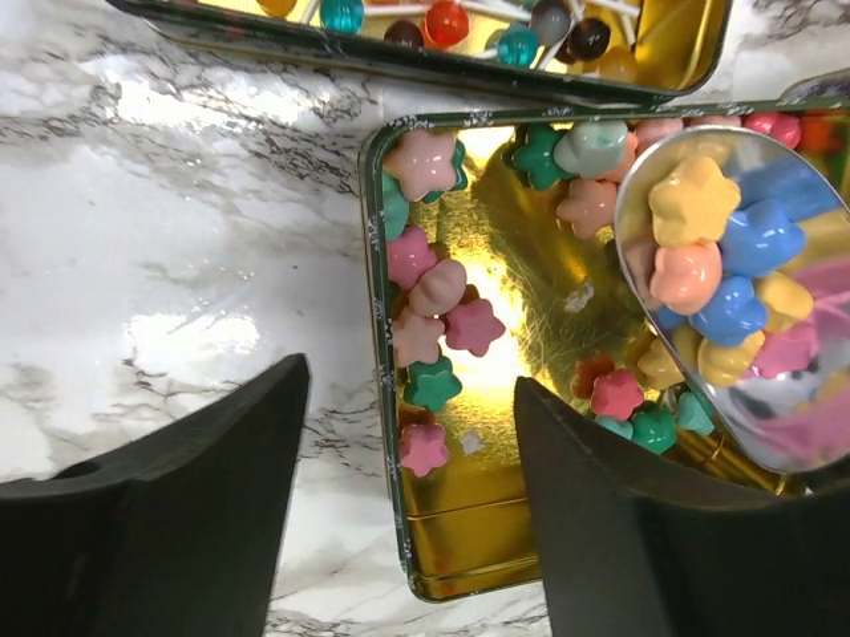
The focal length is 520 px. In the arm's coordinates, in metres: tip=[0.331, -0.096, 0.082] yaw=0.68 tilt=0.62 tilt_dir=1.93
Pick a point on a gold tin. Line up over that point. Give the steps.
Gold tin: pixel (461, 516)
Spot straight below the gripper: (397, 370)
Gap right in the picture ≈ 0.034 m
Gap up in the picture ≈ -0.090 m
Picture right, in the arm's axes = (cos(yaw), sin(yaw)) = (cos(0.68), sin(0.68)) = (0.778, 0.629)
Picture up, in the arm's axes = (-sin(yaw), cos(yaw)) = (-0.629, 0.778)
Move = gap right × picture right + gap up × picture up = 0.034 × (0.778, 0.629) + (-0.090) × (-0.629, 0.778) = (0.083, -0.049) m
Goal = tip + move = (0.331, -0.096) + (0.083, -0.049) = (0.414, -0.145) m
Length of the move = √(0.083² + (-0.049)²) = 0.096 m
Lined up before the move (within 0.02 m)? 0.096 ≥ 0.02, so no
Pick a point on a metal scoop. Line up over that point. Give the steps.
Metal scoop: pixel (786, 418)
Spot straight below the gripper: (397, 370)
Gap right in the picture ≈ 0.118 m
Gap up in the picture ≈ -0.015 m
Picture right, in the arm's axes = (cos(yaw), sin(yaw)) = (cos(0.68), sin(0.68)) = (0.778, 0.629)
Picture up, in the arm's axes = (-sin(yaw), cos(yaw)) = (-0.629, 0.778)
Move = gap right × picture right + gap up × picture up = 0.118 × (0.778, 0.629) + (-0.015) × (-0.629, 0.778) = (0.101, 0.063) m
Goal = tip + move = (0.331, -0.096) + (0.101, 0.063) = (0.432, -0.033) m
Length of the move = √(0.101² + 0.063²) = 0.119 m
Lined up before the move (within 0.02 m)? 0.119 ≥ 0.02, so no
